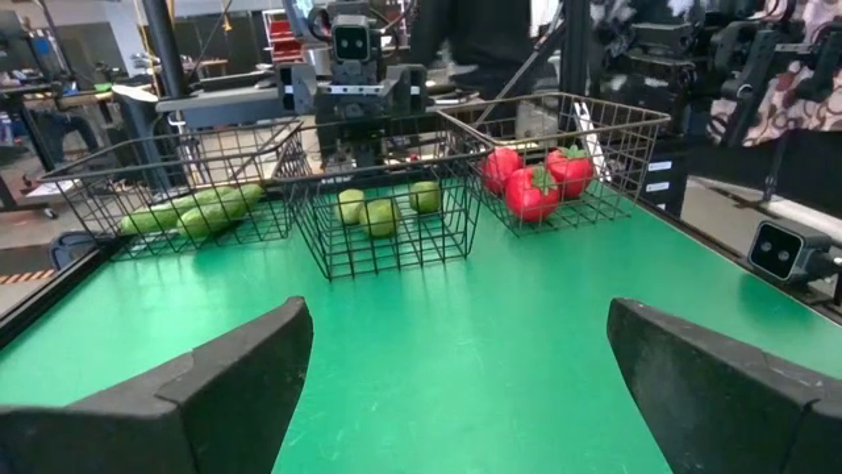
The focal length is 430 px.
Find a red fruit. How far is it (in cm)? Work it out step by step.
Location: (533, 195)
Endpoints: (512, 174), (550, 212)
Span in pixels = sqrt((550 - 512)^2 + (212 - 174)^2) = 54 px
Real span ≈ 7.0 cm
Distance from the camera = focal length * real span / span in pixels = 430 * 7.0 / 54 = 55.7 cm
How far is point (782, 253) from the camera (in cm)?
38.1
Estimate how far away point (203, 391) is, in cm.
6.2
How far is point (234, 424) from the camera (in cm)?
7.0
